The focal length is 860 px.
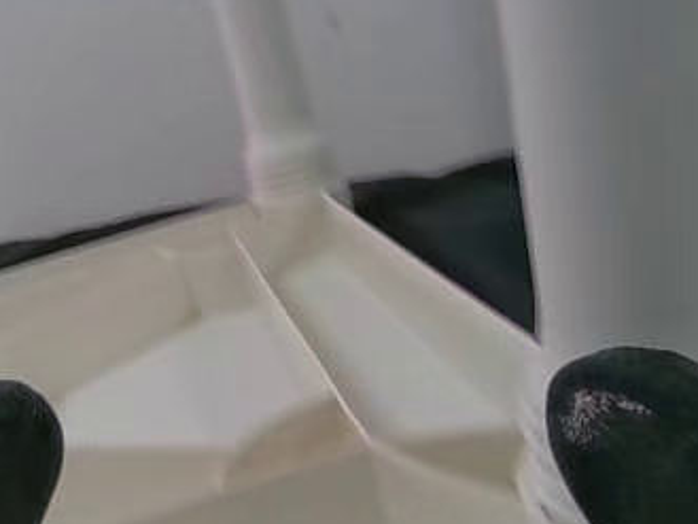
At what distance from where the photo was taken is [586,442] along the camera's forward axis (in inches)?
3.75

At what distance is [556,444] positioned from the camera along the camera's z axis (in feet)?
0.34

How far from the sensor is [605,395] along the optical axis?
0.09m

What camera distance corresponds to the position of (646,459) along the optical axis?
8.4 centimetres

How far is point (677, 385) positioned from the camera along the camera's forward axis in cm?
8.7

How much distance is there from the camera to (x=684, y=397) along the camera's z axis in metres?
0.08

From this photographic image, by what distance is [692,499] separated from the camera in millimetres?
76

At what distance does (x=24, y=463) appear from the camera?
8.7cm

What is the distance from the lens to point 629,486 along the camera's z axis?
87mm
